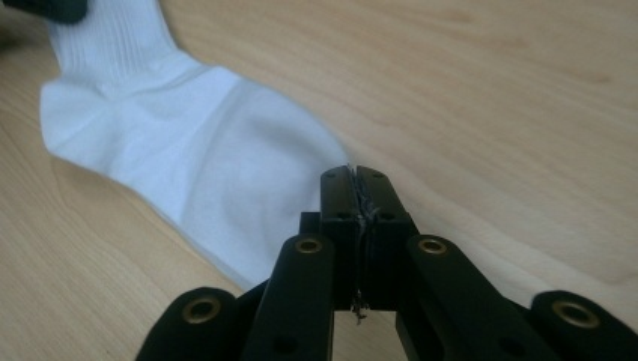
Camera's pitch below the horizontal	69°
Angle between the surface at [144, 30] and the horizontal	13°
